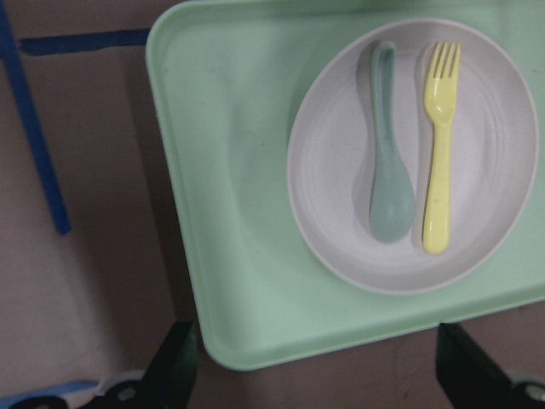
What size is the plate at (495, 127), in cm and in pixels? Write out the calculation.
True size ≈ 20.4 cm
Edges: (362, 286), (462, 24)
Size in the image = √((462 − 362)² + (286 − 24)²) = 280 px
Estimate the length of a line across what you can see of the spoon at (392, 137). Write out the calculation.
True size ≈ 14.9 cm
Edges: (392, 43), (392, 241)
Size in the image = 241 − 43 = 198 px
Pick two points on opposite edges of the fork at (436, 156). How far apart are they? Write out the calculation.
True size ≈ 16.0 cm
Edges: (431, 252), (444, 42)
Size in the image = √((444 − 431)² + (252 − 42)²) = 210 px
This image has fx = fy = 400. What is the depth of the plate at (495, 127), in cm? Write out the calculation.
Distance = focal length × true size / size in the image = 400 × 20.4 / 280 = 29.1 cm
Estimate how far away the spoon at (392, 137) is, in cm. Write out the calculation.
Distance = focal length × true size / size in the image = 400 × 14.9 / 198 = 30.1 cm
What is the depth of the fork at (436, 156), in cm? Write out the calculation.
Distance = focal length × true size / size in the image = 400 × 16.0 / 210 = 30.5 cm
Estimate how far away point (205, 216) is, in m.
0.281
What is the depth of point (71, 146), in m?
0.253
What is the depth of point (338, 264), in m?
0.307
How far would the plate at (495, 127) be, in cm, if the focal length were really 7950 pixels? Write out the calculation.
Distance = focal length × true size / size in the image = 7950 × 20.4 / 280 = 579.2 cm
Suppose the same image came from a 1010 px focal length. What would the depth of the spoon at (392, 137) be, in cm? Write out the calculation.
Distance = focal length × true size / size in the image = 1010 × 14.9 / 198 = 76.0 cm
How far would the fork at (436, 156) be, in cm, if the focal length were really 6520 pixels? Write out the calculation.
Distance = focal length × true size / size in the image = 6520 × 16.0 / 210 = 496.8 cm
